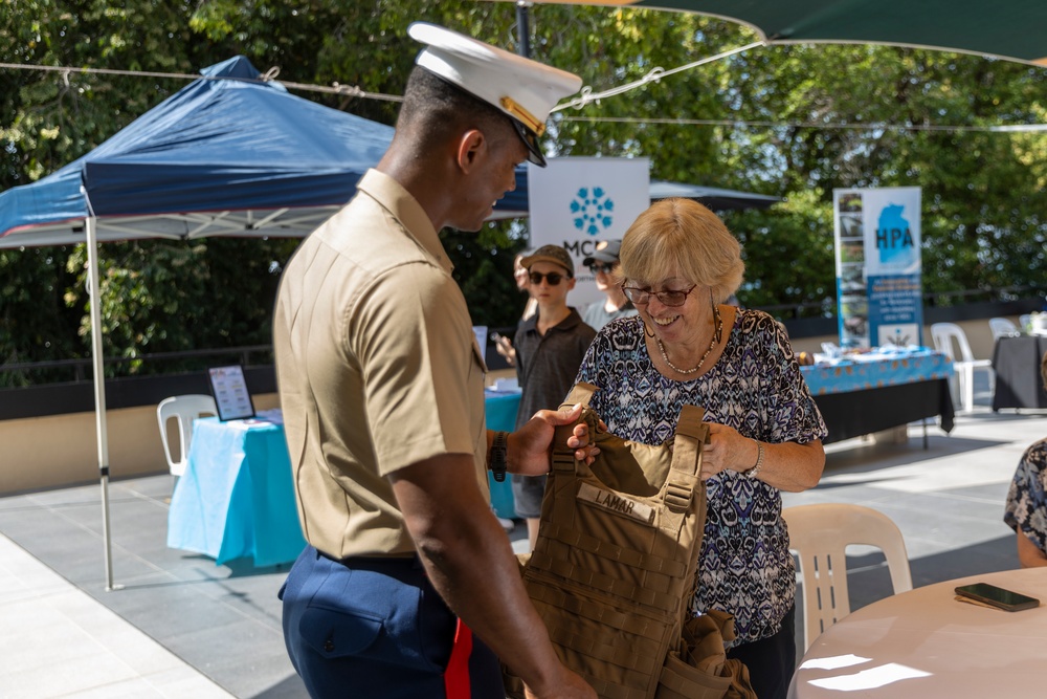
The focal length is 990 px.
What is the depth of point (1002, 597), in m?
2.033
